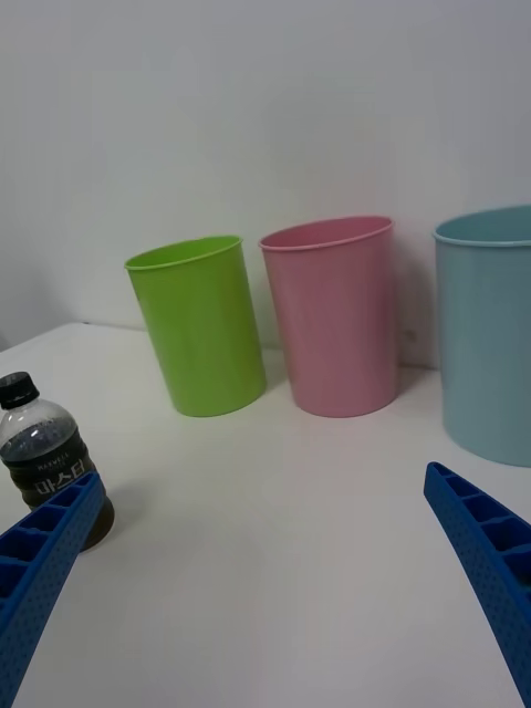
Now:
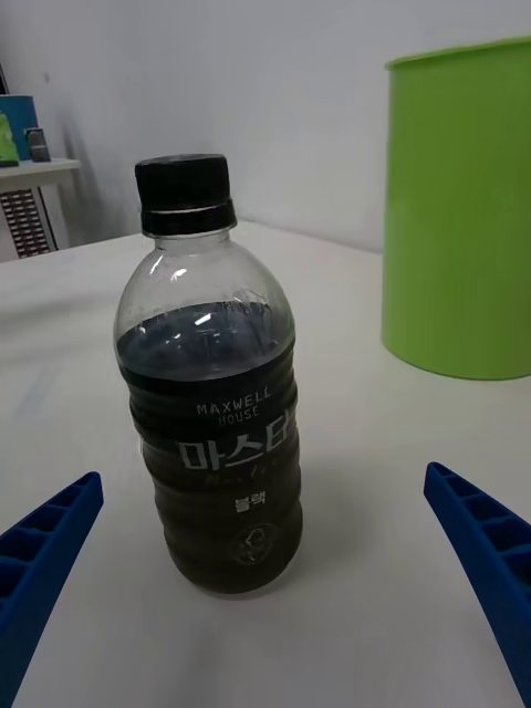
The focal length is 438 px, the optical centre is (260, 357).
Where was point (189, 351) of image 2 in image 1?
[31, 446]
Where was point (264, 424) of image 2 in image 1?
[69, 467]
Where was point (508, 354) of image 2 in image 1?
[228, 398]
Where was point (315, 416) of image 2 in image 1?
[128, 460]
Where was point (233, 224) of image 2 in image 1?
[39, 394]
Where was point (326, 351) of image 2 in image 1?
[138, 419]
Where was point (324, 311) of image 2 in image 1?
[140, 391]
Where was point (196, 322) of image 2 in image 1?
[31, 435]
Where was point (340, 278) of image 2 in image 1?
[153, 362]
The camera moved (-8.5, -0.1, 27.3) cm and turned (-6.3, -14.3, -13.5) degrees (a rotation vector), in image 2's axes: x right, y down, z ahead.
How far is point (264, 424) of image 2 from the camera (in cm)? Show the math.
In image 1: (69, 467)
Lens distortion: small
With the camera's turn undone = (69, 467) rotated by (6.3, 14.3, 13.5) degrees = (177, 380)
Shift in x = 177 - 264 = -87 px
Pixels from centre = 177 - 260 = -83 px
Depth = (focal length * move right - pixels from centre * move ahead) / shift = (438 * (-8.5) - (-83) * 27.3) / (-87) = (-3723 - (-2265.9)) / (-87) = -1457.1 / (-87) = 16.7 cm
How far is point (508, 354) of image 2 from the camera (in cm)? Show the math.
In image 1: (228, 398)
Lens distortion: small
With the camera's turn undone = (228, 398) rotated by (6.3, 14.3, 13.5) degrees = (334, 354)
Shift in x = 334 - 508 = -174 px
Pixels from centre = 334 - 260 = 74 px
Depth = (focal length * move right - pixels from centre * move ahead) / shift = (438 * (-8.5) - 74 * 27.3) / (-174) = (-3723 - 2020.2) / (-174) = -5743.2 / (-174) = 33.0 cm
